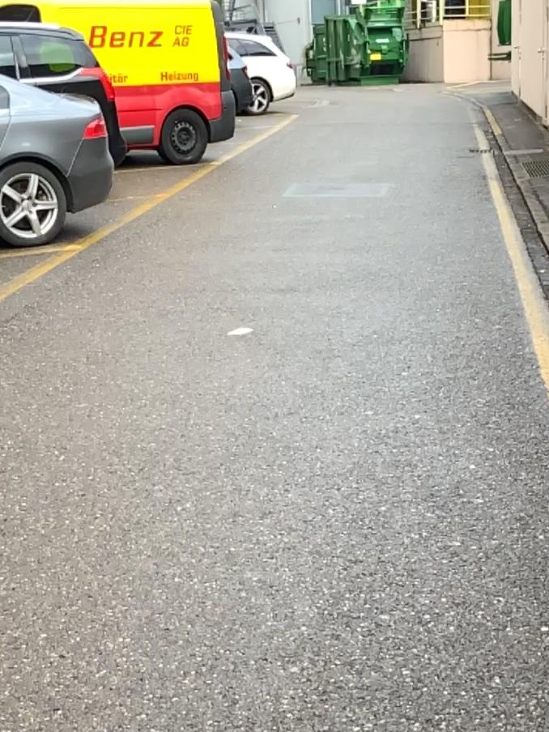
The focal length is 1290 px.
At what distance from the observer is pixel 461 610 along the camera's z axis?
356 cm

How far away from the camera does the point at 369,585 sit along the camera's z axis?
12.2 feet

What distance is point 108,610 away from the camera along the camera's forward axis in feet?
11.9

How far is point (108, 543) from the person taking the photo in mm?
4124

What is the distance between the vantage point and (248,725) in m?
2.97

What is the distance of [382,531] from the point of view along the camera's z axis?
4.14 metres
